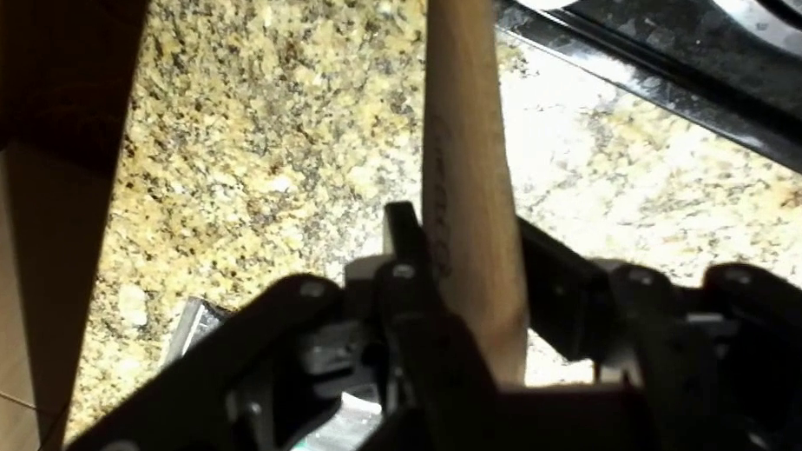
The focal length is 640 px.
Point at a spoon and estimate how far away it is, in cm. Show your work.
Pixel: (463, 90)
Endpoints: (425, 133), (503, 127)
Apparent size = √((503 - 425)² + (133 - 127)²) = 78 px
Real size ≈ 1.8 cm
Distance = focal length × real size / apparent size = 640 × 1.8 / 78 = 14.8 cm
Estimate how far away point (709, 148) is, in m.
0.41
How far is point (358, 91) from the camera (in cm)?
43.6
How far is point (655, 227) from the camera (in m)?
0.46
